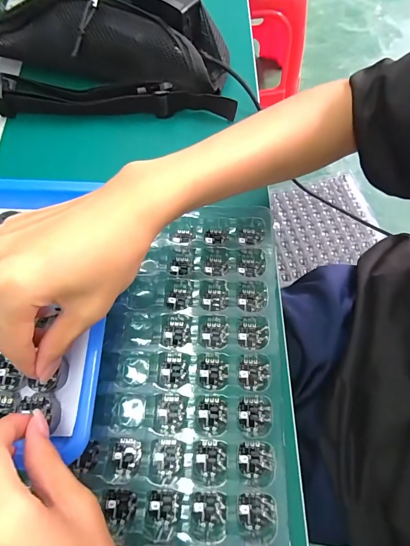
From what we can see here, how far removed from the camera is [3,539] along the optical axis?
0.136m

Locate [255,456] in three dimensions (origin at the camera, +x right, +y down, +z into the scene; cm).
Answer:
(3.9, 14.0, 25.7)

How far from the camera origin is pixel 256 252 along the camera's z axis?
12.55 inches

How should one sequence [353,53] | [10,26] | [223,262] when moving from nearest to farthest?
1. [223,262]
2. [10,26]
3. [353,53]

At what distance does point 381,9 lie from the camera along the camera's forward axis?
1.345 meters

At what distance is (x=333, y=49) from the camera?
127.6cm

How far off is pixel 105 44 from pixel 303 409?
44.9cm

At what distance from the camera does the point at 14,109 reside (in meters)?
0.373

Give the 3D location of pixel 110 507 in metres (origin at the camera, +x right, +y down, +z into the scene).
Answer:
(-0.069, 0.171, 0.249)

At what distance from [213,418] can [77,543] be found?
13.0 centimetres

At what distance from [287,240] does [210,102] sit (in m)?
0.587

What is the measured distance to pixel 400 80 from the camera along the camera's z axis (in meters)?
0.227

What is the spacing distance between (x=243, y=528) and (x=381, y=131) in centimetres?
30.5

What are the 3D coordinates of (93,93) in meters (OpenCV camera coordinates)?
(-0.126, -0.204, 0.369)

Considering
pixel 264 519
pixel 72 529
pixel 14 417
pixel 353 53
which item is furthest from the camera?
pixel 353 53

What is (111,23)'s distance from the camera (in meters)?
0.353

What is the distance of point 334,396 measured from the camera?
0.337 meters

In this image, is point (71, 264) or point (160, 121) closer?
point (71, 264)

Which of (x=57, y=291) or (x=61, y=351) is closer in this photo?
(x=57, y=291)

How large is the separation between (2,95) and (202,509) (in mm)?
439

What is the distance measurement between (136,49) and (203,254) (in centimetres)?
24.0

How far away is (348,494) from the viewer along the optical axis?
31.5 centimetres
